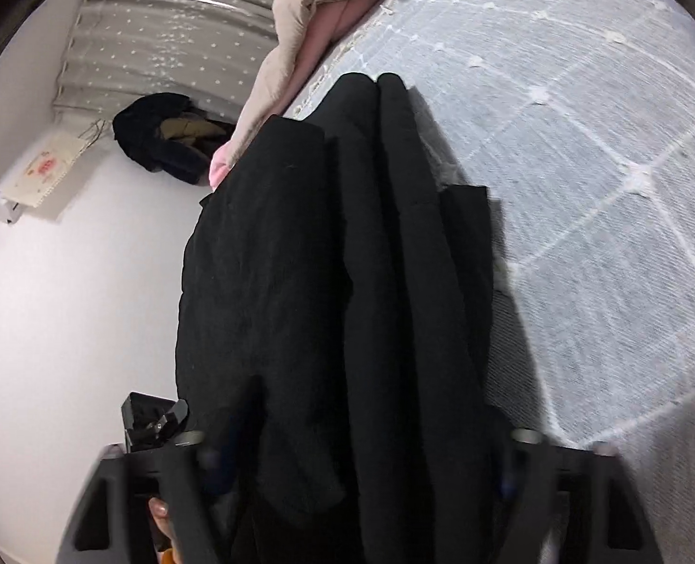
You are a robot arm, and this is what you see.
**Question:** Is it pixel (x=498, y=425) or pixel (x=459, y=60) that's farther from the camera?
A. pixel (x=498, y=425)
B. pixel (x=459, y=60)
**Answer:** B

**Question:** Can you tell how far pixel (x=604, y=301) is from the camera?
A. 10.5 centimetres
B. 6.4 centimetres
**Answer:** B

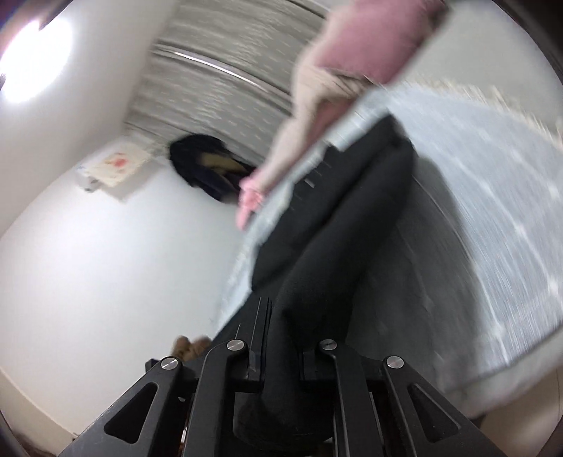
**Question:** Is it pixel (x=119, y=142) or pixel (x=123, y=208) that's farther from the camera?
A. pixel (x=123, y=208)
B. pixel (x=119, y=142)
**Answer:** B

**Question:** Can you tell how far pixel (x=172, y=121) is from the camera?
A. 130.7 centimetres
B. 307.8 centimetres
C. 200.6 centimetres
D. 85.1 centimetres
**Answer:** C

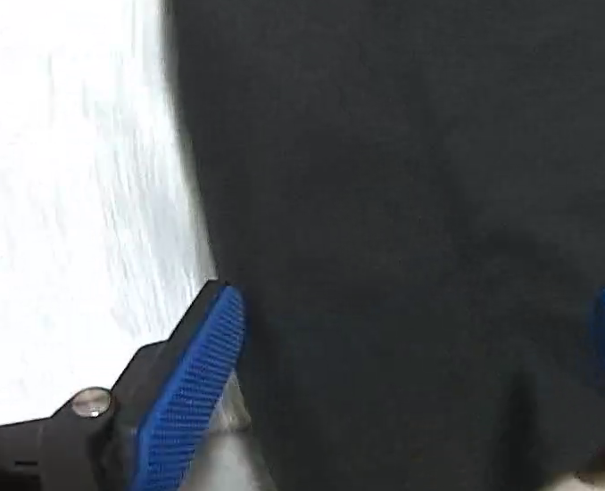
**Question:** Is it pixel (x=11, y=435) or pixel (x=238, y=37) that's farther from the camera?
A. pixel (x=238, y=37)
B. pixel (x=11, y=435)
**Answer:** A

**Question:** Can you tell how far pixel (x=172, y=2) is from the camera?
A. 11.7 centimetres
B. 18.5 centimetres
C. 7.3 centimetres
D. 4.6 centimetres
**Answer:** B

